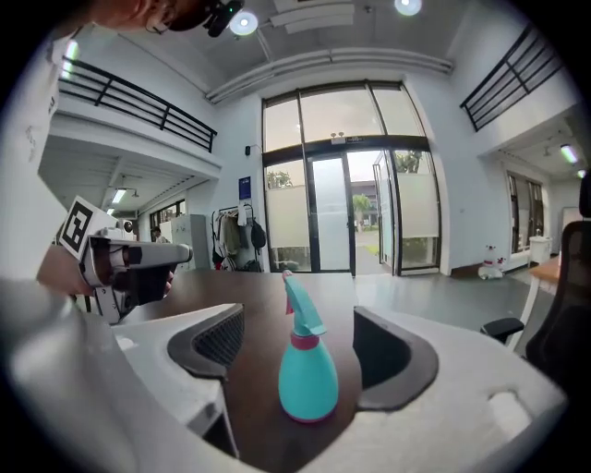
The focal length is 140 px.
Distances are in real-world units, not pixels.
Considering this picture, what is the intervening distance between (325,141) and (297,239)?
1966mm

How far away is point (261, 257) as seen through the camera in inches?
100.69

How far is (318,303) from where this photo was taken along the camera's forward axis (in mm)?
453

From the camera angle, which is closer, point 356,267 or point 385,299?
point 385,299

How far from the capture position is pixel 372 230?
267.2 cm

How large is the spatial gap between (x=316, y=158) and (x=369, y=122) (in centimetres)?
133.9

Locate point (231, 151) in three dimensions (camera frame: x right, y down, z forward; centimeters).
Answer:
(-143.2, -190.4, 258.0)

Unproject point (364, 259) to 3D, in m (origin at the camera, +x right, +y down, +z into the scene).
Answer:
(1.371, 0.417, 2.695)

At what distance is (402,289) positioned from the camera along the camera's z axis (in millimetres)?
1732

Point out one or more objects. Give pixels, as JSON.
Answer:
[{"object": "bottle", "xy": [307, 381]}]

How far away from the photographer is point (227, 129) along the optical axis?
2.56 meters

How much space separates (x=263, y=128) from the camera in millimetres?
2623

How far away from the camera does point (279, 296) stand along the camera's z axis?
537mm

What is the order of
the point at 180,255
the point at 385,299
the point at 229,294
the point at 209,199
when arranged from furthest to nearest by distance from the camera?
the point at 209,199
the point at 385,299
the point at 229,294
the point at 180,255

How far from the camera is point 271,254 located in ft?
9.50

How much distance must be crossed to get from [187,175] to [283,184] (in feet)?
7.87

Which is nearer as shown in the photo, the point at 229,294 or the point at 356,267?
the point at 229,294

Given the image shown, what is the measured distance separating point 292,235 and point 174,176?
3.19m
